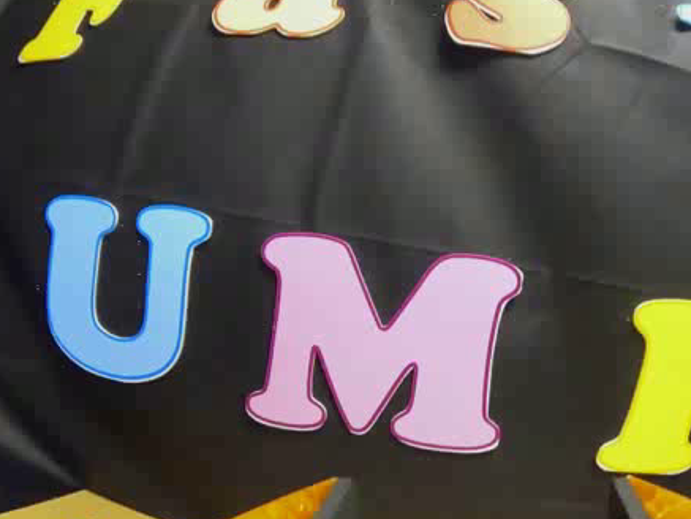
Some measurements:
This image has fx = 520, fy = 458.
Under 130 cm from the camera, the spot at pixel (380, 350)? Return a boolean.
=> True
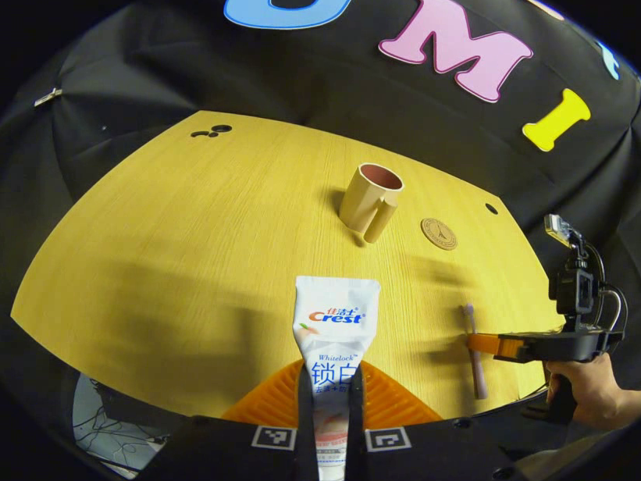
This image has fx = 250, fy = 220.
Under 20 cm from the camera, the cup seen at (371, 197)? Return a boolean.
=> False
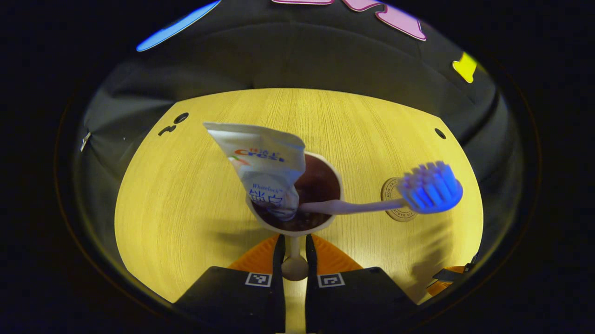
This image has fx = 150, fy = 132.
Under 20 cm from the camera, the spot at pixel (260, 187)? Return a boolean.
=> True
